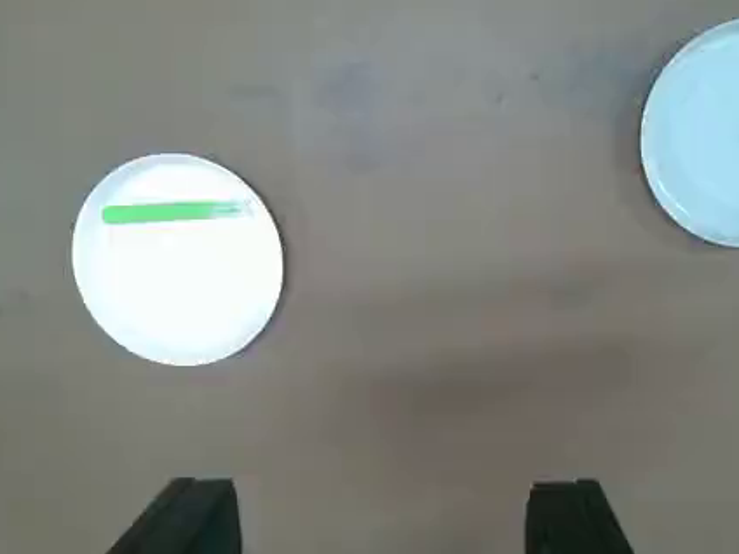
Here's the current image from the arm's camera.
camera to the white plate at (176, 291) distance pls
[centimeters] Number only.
61.2
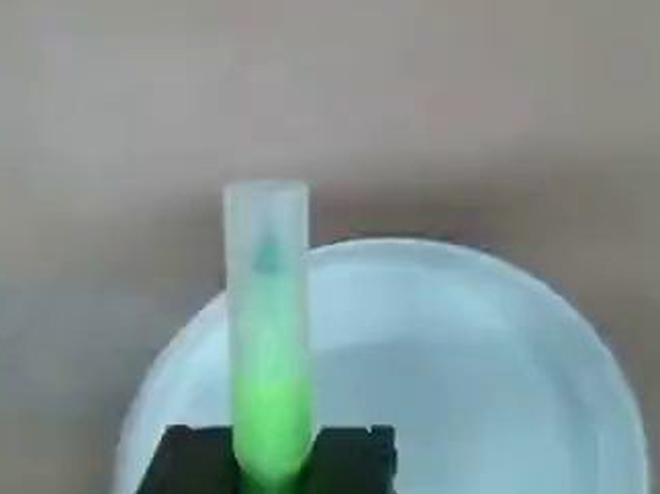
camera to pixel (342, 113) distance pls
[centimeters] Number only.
28.1
